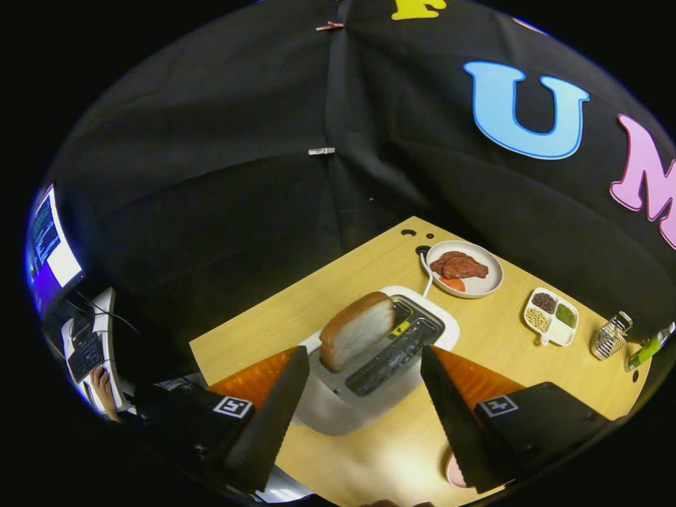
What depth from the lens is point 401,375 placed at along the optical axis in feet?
0.614

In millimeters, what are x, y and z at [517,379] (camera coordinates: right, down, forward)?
(313, 261, 258)

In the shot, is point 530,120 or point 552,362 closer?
point 552,362

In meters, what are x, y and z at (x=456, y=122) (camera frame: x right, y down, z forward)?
(0.311, -0.432, 0.483)

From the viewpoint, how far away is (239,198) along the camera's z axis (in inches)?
26.45

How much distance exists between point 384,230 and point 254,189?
548 millimetres

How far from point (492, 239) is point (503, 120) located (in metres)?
0.414

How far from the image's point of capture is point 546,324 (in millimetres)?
321

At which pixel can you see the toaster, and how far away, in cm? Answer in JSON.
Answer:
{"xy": [377, 355], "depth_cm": 21.0}

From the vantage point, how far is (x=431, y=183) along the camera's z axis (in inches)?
26.46

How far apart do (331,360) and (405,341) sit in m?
0.085

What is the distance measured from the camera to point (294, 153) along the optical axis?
724 mm

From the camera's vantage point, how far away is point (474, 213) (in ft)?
1.969

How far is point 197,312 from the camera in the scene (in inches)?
28.00

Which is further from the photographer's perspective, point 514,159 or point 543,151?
point 514,159

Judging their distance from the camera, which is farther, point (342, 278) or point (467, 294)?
point (342, 278)

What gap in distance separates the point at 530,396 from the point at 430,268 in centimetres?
49.7

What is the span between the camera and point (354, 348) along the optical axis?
0.205 meters
